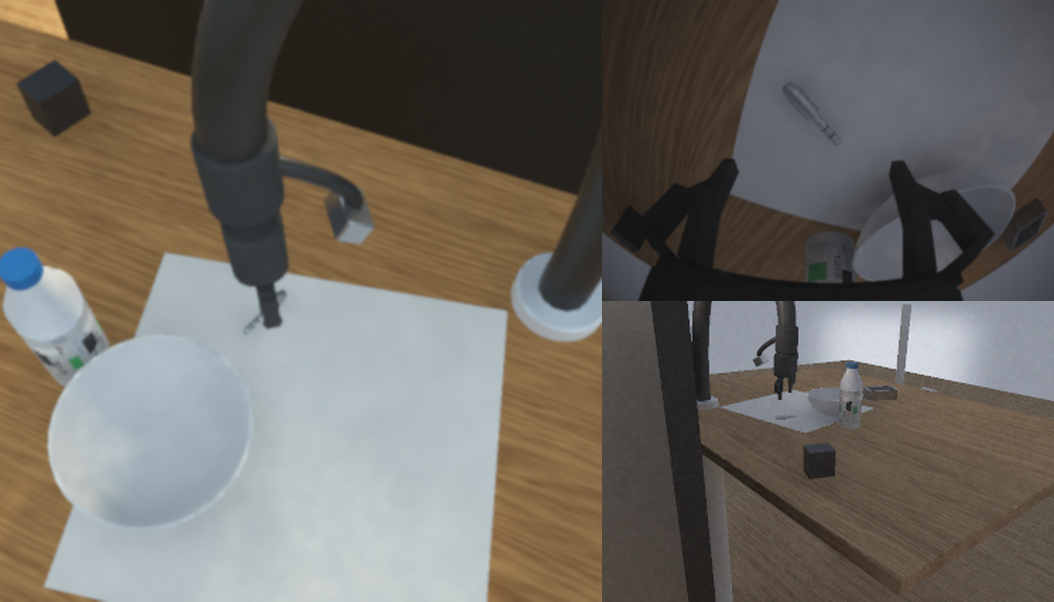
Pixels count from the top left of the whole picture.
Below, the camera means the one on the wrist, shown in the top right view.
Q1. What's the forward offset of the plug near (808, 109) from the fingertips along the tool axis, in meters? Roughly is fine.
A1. Approximately 0.05 m.

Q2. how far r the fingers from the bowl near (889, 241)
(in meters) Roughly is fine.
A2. Approximately 0.18 m.

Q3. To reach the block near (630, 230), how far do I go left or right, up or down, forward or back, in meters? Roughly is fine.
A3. 0.30 m to the left, 0.17 m down, 0.02 m forward.

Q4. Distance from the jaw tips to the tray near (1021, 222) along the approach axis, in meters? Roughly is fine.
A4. Approximately 0.04 m.

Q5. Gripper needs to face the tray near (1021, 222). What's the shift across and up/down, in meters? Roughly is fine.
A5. 0.31 m to the right, 0.19 m down.

